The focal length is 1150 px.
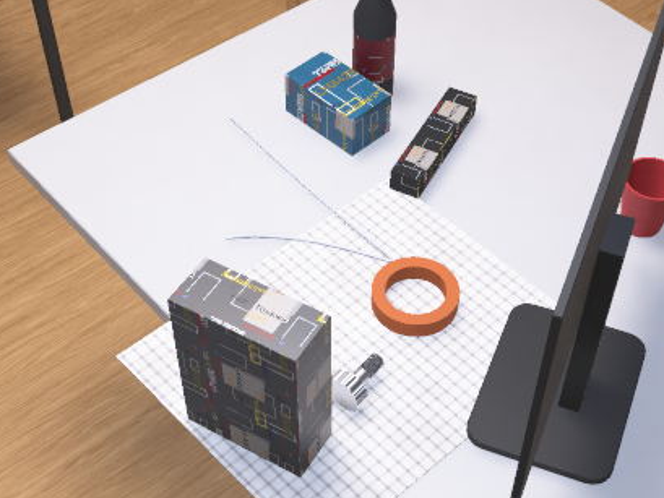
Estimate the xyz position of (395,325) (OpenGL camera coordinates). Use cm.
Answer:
(7.7, -9.2, -137.9)

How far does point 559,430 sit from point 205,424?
1.308 feet

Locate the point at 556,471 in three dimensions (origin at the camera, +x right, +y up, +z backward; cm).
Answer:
(24.7, -24.5, -125.3)

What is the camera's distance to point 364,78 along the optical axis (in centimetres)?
160.3

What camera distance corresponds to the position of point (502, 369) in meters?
1.341

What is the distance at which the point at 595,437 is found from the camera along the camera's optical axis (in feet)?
4.193

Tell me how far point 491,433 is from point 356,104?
51.6 centimetres

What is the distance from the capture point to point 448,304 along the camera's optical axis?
1.389 m

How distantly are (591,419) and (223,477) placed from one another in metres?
0.843

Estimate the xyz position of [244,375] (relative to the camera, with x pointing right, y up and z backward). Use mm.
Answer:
(-88, -128, -1169)

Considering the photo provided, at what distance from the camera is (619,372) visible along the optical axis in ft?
4.387

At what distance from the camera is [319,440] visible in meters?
1.261

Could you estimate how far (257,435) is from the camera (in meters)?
1.244

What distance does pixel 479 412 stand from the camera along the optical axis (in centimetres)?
130.1

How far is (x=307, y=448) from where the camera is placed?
1236mm
